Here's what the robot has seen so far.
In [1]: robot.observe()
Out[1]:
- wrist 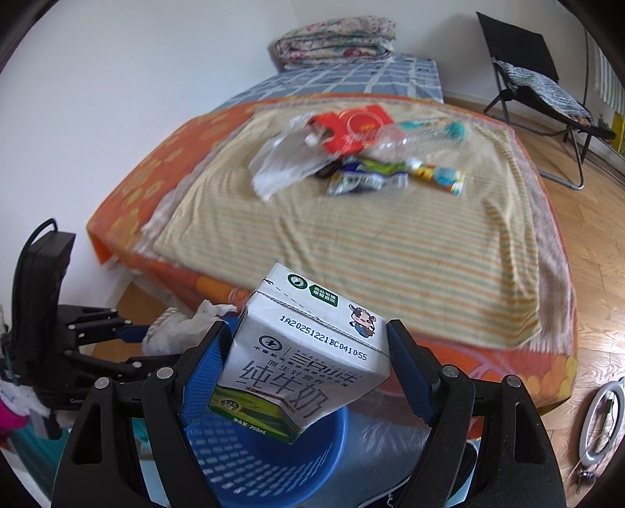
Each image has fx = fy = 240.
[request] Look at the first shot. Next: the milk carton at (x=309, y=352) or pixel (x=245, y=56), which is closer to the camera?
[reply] milk carton at (x=309, y=352)
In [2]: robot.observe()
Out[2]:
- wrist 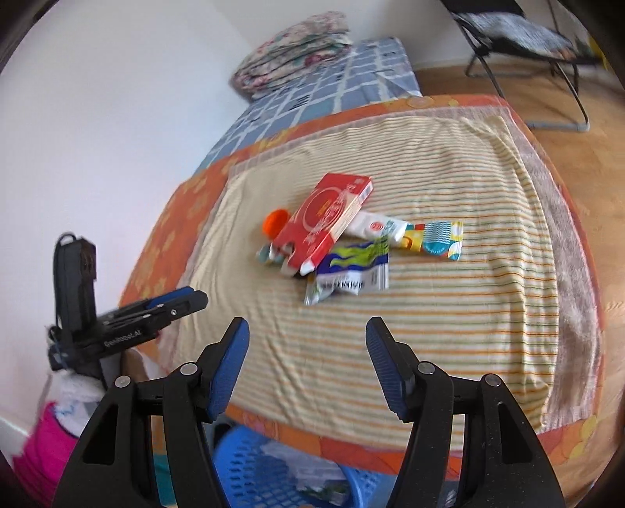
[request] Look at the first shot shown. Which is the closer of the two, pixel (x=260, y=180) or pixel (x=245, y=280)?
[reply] pixel (x=245, y=280)
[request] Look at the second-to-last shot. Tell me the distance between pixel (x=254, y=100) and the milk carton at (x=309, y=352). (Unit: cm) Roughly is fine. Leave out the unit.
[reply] 102
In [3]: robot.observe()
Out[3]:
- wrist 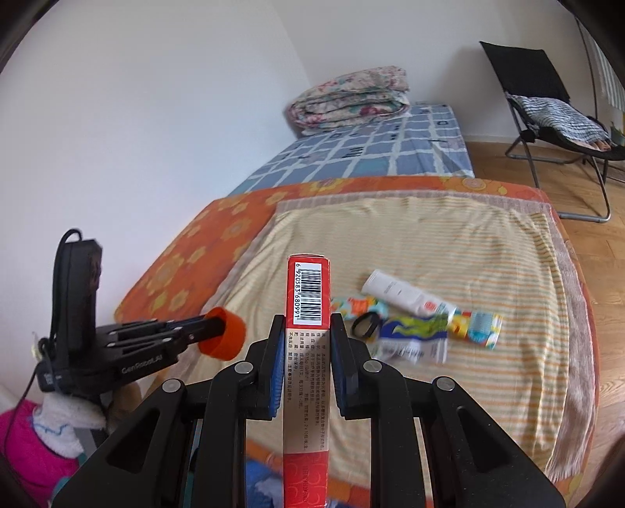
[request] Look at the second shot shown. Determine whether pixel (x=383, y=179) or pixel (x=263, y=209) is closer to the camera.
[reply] pixel (x=383, y=179)
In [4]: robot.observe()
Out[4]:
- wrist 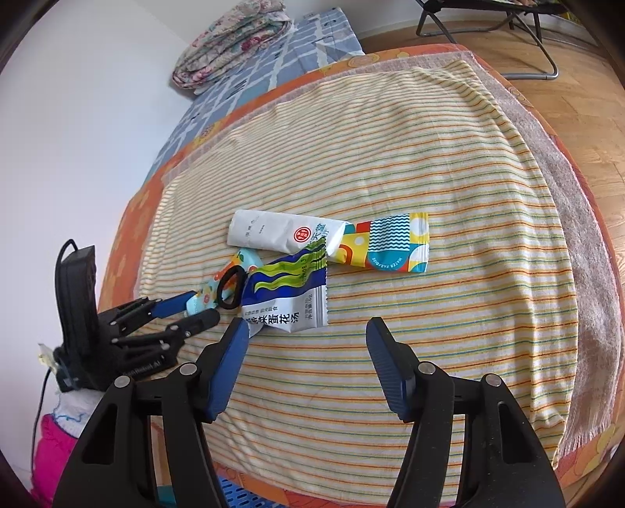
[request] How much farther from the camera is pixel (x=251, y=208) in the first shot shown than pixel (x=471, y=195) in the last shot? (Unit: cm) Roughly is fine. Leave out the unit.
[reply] 16
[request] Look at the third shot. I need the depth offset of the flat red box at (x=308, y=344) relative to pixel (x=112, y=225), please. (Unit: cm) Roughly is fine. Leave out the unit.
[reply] -53
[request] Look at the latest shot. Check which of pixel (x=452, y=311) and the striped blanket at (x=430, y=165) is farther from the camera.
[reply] striped blanket at (x=430, y=165)
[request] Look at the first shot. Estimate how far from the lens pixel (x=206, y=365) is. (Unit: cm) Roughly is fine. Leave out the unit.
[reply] 8
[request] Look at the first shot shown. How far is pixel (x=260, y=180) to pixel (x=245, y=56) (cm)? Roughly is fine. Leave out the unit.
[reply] 126
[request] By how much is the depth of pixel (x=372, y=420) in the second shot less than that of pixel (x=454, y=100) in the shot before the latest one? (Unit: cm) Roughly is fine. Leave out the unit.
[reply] 96
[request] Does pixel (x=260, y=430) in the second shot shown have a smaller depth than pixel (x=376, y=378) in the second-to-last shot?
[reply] No.
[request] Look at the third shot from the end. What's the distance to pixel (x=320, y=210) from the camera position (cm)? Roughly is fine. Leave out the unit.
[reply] 28
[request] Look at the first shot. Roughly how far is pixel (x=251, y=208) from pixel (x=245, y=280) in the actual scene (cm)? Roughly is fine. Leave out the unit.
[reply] 11
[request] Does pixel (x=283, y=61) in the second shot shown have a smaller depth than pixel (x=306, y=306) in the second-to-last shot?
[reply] No.
